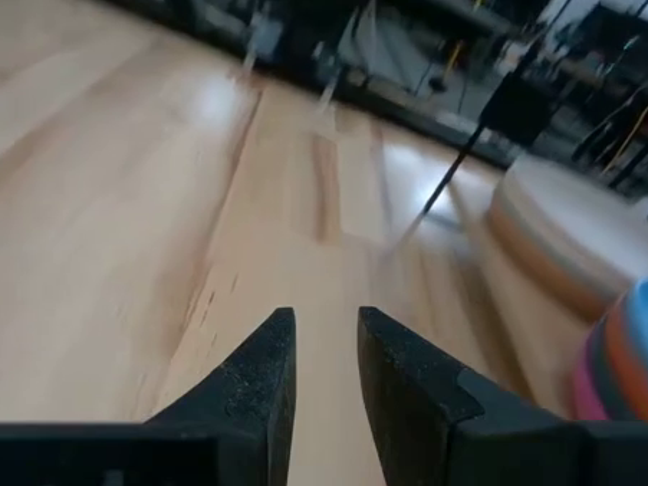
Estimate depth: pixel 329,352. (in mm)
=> 263
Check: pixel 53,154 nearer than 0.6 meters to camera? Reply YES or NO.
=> YES
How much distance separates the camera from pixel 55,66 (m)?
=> 0.369
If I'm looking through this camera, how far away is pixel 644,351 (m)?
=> 0.202
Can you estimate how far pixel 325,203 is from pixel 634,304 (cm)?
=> 22.4
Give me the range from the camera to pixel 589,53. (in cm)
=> 367.7
